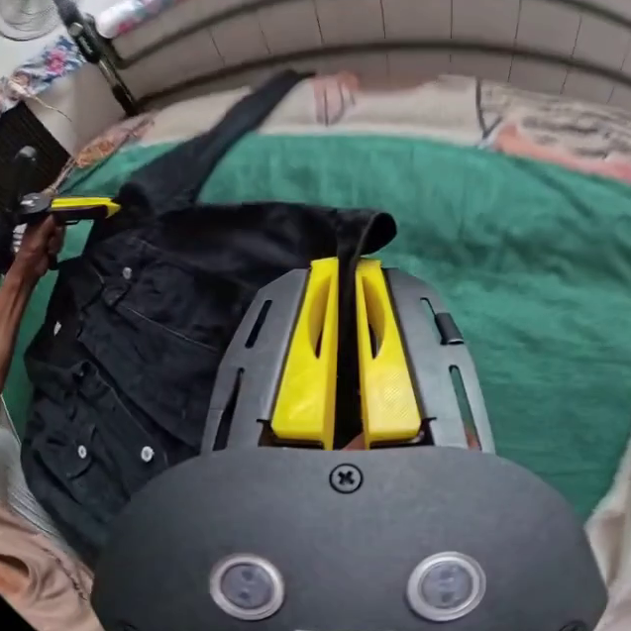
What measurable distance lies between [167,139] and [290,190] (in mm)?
506

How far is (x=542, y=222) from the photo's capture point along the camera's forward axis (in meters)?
0.253

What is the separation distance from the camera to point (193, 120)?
595 mm

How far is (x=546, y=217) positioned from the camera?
25.2 centimetres

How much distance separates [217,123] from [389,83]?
0.396m

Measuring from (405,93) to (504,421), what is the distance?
56.7 centimetres

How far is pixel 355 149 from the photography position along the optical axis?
36.1 cm

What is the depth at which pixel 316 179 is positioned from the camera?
14.25 inches

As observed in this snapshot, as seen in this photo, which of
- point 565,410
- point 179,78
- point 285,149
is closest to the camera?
point 565,410

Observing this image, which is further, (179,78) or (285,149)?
(179,78)

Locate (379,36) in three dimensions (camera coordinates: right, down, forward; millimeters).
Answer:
(190, -960, 631)

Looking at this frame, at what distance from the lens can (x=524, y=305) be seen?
248mm

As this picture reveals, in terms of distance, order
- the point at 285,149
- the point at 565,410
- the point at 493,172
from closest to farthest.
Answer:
the point at 565,410 < the point at 493,172 < the point at 285,149

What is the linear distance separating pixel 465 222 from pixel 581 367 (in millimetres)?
216

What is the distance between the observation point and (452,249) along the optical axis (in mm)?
286

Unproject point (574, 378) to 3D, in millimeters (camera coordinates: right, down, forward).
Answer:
(261, 80, 208)

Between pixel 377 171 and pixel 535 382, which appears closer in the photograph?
pixel 535 382

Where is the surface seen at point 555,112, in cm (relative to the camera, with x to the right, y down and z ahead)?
(44.7, -36.8, 29.9)

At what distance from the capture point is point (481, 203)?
0.283 metres

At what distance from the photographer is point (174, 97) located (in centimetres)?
106.3

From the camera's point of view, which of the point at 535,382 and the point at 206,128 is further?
the point at 206,128

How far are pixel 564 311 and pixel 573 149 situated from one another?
1.011 feet
